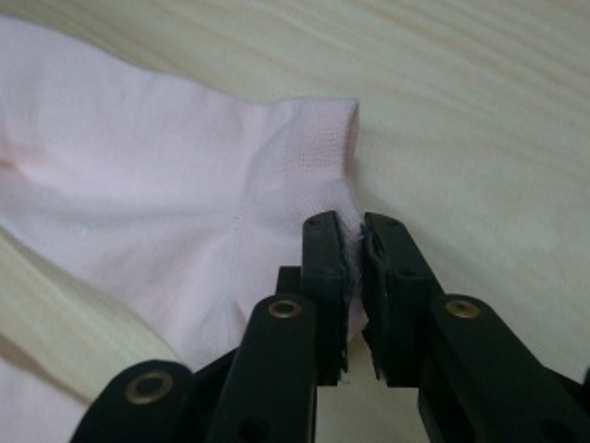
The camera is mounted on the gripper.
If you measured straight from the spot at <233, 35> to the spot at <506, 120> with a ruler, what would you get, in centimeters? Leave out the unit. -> 10.9
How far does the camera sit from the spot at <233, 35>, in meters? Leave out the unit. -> 0.162
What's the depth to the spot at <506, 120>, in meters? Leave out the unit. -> 0.134
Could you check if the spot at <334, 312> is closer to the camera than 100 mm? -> Yes
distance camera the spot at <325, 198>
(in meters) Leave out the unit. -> 0.105
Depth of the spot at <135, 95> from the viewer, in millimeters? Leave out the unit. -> 141
